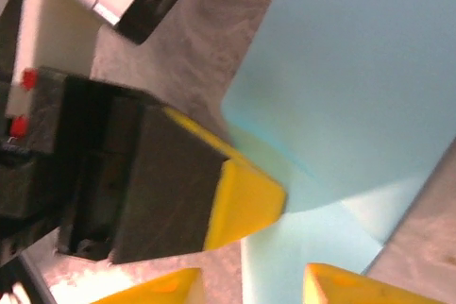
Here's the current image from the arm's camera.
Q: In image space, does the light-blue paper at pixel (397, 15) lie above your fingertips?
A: Yes.
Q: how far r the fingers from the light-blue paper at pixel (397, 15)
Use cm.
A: Distance is 10.6 cm.
